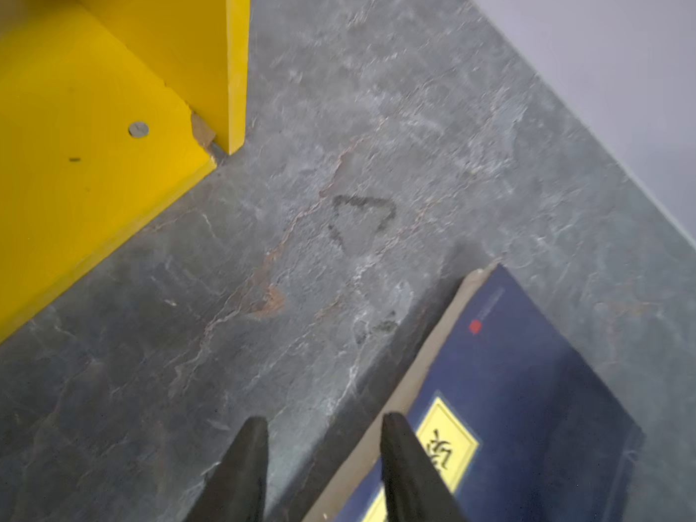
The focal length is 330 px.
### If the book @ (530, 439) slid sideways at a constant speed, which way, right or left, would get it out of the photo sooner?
right

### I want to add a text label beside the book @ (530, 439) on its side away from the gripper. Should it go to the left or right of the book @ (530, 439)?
right

